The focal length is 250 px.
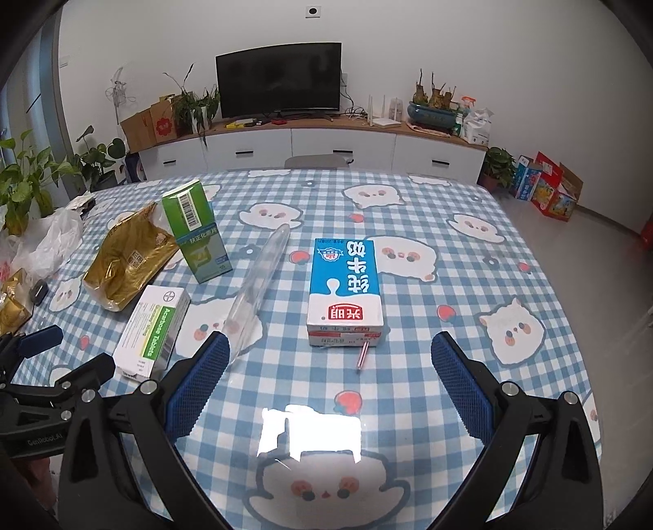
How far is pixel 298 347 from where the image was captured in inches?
9.06

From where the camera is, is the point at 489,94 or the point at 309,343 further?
the point at 489,94

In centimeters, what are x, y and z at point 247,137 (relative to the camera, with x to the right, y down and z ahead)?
(-48.5, -72.6, 123.7)

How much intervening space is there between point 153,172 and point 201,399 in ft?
6.28

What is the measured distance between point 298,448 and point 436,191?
0.48 meters

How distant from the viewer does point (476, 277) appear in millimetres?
298

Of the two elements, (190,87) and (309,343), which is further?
(190,87)

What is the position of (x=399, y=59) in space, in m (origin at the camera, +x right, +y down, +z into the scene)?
(0.379, -1.174, 1.040)

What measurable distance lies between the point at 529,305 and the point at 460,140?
1.31m

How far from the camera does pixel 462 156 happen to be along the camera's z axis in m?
1.24

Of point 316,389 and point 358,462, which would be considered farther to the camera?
point 316,389

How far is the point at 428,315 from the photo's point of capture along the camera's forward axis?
25.8 cm

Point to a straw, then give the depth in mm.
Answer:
[362,355], 212 mm

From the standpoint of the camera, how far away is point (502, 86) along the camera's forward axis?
1.04 m

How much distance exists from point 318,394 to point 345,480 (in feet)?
0.27

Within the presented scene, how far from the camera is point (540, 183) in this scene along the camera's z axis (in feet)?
4.46

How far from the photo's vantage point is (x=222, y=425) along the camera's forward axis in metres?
0.17

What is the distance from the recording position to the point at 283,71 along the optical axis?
1074 mm
